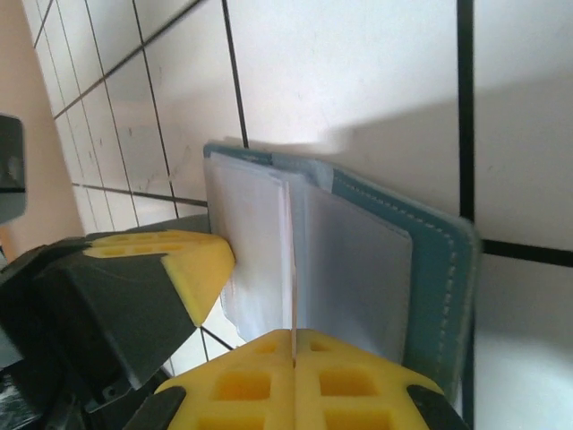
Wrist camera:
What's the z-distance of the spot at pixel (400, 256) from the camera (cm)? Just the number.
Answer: 9.0
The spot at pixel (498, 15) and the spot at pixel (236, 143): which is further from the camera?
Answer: spot at pixel (236, 143)
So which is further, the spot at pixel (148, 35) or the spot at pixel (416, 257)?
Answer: spot at pixel (148, 35)
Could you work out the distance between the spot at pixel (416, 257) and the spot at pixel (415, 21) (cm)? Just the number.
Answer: 6.1
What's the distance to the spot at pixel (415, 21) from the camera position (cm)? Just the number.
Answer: 9.1
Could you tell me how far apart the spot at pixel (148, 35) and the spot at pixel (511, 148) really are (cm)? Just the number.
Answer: 21.3
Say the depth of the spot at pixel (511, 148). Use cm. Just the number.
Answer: 8.2
